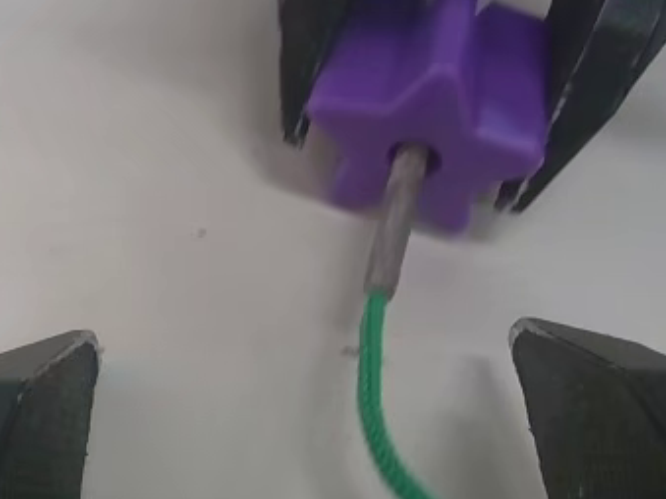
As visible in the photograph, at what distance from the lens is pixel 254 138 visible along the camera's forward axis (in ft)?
0.427

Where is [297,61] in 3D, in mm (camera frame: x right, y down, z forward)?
(-5, -27, 112)

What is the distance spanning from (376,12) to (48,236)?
0.059 m

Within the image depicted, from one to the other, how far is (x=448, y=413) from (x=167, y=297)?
0.141 feet

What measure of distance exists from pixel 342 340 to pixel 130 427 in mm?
33

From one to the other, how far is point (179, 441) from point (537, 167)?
60 mm

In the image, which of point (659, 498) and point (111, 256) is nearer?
point (659, 498)

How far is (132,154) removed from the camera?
4.86 inches

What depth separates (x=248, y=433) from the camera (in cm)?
10.2

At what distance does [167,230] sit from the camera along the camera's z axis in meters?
0.117

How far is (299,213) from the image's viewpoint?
124 mm

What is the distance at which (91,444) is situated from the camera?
9.7 cm

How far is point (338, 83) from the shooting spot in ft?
0.359

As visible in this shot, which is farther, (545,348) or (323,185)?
(323,185)

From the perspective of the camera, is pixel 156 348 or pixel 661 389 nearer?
pixel 661 389

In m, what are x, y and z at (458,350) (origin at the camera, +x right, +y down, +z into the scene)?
(0.018, 0.015, 0.116)

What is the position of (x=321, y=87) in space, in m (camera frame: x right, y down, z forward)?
(-0.002, -0.023, 0.109)

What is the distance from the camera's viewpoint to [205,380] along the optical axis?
0.345 ft

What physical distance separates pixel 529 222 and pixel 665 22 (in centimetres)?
3.7

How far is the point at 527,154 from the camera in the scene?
10.6cm
